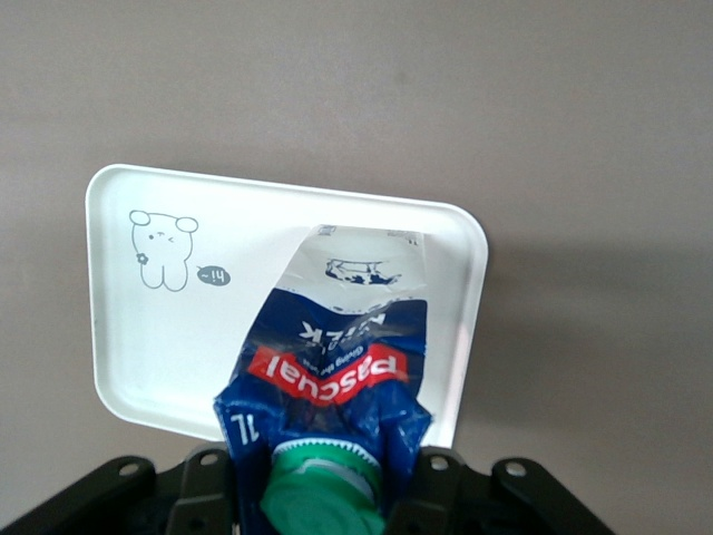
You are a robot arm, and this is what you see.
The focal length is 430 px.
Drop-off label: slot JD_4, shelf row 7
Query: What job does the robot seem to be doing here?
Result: Moving a milk package onto or off a tray
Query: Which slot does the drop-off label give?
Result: Slot JD_4
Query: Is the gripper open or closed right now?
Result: It is partly open, with its black fingers spread on either side of something.
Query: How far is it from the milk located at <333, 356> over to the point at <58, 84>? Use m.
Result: 0.337
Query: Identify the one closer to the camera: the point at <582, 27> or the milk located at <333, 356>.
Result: milk located at <333, 356>
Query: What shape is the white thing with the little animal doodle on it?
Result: Rectangular
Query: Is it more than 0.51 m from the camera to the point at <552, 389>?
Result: no
